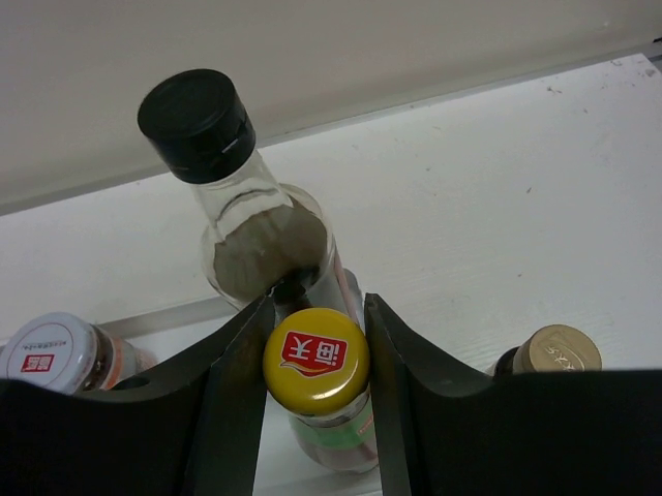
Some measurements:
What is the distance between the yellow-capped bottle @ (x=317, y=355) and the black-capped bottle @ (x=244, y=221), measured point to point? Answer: 0.064 metres or so.
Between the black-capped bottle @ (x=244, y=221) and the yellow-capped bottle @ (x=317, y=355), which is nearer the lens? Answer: The yellow-capped bottle is closer to the camera.
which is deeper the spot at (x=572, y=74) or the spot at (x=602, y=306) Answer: The spot at (x=572, y=74) is the farther one.
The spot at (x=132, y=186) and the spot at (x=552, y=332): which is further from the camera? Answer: The spot at (x=132, y=186).
